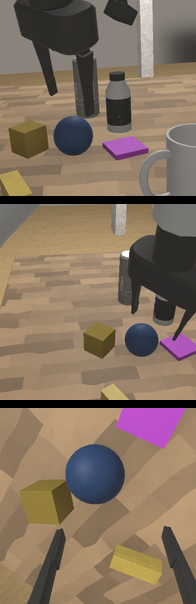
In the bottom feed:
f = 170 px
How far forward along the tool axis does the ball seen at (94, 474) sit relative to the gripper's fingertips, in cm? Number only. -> 5.1
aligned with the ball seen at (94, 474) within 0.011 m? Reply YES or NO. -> NO
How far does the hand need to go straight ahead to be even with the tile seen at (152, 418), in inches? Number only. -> 4.1
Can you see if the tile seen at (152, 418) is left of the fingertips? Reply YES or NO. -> NO
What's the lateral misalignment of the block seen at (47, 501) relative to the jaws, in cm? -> 7.8 to the left
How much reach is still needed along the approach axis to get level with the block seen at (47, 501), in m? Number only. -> 0.071
